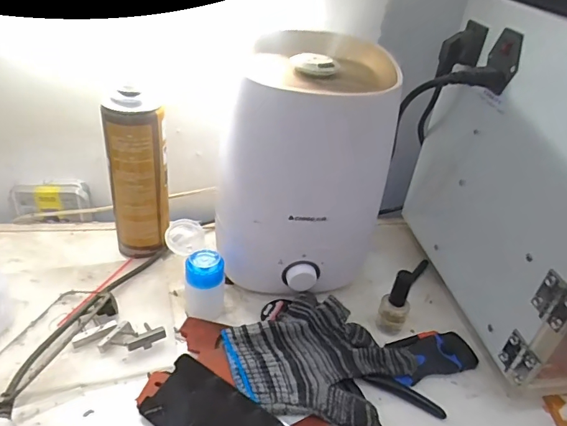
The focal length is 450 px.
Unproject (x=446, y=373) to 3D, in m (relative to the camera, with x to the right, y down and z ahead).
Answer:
(0.170, 0.167, 0.467)

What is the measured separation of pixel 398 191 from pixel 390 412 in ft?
1.07

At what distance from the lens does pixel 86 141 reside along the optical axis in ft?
2.03

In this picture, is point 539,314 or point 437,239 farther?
point 437,239

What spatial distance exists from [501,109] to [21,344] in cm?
52.6

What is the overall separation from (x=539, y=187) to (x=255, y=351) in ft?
1.00

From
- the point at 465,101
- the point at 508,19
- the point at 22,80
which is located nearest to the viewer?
the point at 508,19

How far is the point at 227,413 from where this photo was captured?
0.39 meters

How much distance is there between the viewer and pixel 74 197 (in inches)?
23.11

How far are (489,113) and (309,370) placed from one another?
0.32 meters

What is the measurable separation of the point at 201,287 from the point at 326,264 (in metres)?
0.14

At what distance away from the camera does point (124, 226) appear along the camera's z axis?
1.762 ft

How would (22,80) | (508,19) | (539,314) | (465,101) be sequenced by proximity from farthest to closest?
(22,80), (465,101), (508,19), (539,314)

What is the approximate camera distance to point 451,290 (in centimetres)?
53.6

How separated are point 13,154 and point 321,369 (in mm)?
485

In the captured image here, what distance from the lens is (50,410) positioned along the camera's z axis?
39.5 cm

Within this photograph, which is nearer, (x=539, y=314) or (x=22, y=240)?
(x=539, y=314)

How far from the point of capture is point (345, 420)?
0.40 metres

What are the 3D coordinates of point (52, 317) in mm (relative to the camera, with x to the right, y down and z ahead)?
(-240, 108, 467)

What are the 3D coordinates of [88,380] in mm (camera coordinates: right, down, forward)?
(-183, 157, 421)

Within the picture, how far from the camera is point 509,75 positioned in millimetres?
433

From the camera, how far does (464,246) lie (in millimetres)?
513

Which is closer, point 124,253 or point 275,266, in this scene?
point 275,266
